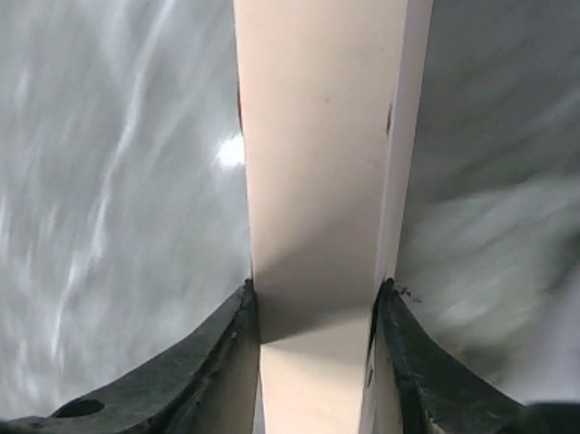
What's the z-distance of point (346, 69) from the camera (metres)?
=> 0.103 metres
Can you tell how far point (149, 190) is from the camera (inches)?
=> 7.6 inches
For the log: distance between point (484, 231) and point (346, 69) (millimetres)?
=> 79 millimetres
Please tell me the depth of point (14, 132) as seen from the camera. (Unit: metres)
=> 0.197 metres
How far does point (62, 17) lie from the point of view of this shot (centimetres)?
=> 16.4 centimetres
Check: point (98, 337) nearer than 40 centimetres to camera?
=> Yep
